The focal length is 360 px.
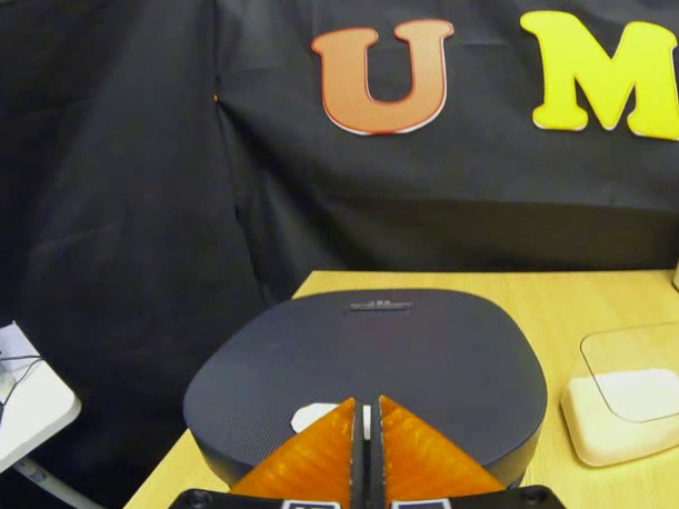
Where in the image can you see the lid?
(385,353)

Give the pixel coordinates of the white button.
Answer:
(309, 413)

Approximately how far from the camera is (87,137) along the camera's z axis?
1.947ft

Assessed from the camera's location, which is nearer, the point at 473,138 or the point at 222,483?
the point at 222,483

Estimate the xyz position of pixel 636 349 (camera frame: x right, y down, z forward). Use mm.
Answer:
(344, 128, 291)

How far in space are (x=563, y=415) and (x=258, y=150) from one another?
0.838 m

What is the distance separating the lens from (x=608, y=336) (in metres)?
0.296

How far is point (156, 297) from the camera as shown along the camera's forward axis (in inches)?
30.68

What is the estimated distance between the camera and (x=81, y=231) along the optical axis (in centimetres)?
63.3

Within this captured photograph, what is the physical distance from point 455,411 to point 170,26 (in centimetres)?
100.9

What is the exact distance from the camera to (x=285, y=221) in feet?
2.764

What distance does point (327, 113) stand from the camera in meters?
0.702

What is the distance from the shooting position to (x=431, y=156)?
657 millimetres

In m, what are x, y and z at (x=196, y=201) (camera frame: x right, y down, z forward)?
(-0.353, -0.146, 0.808)

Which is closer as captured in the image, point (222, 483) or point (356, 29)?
point (222, 483)

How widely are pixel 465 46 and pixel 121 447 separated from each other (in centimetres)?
139.4

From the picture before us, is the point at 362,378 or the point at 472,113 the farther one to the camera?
the point at 472,113

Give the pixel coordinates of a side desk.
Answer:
(37, 408)

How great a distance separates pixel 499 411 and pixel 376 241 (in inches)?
25.28

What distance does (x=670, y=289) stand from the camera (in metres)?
0.488
